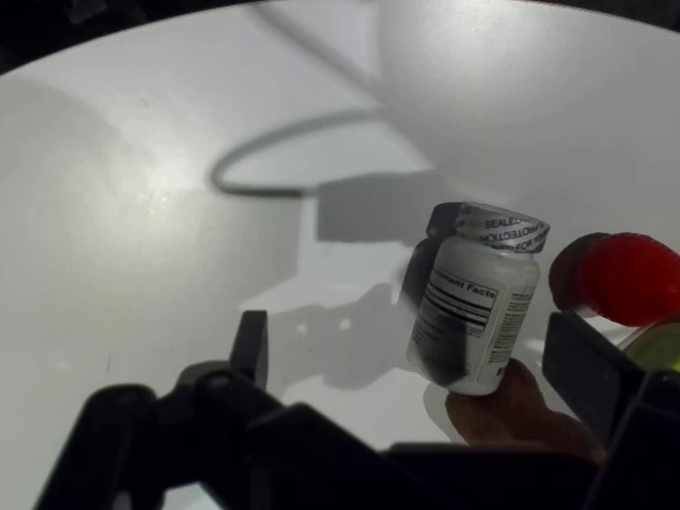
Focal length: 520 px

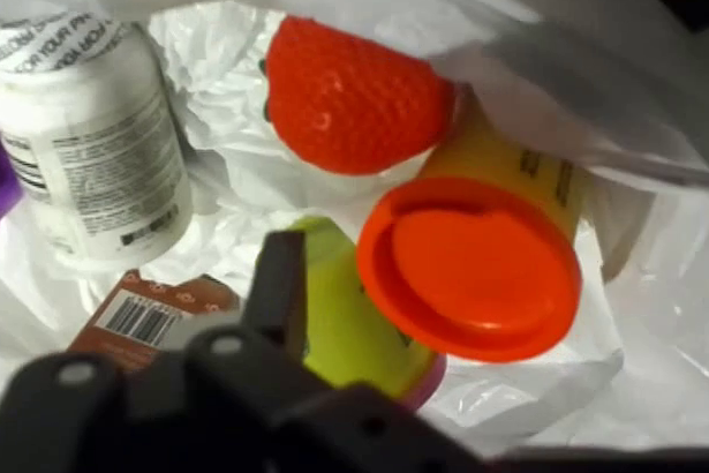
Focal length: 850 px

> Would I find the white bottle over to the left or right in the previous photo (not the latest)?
Right
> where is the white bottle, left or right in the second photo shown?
Left
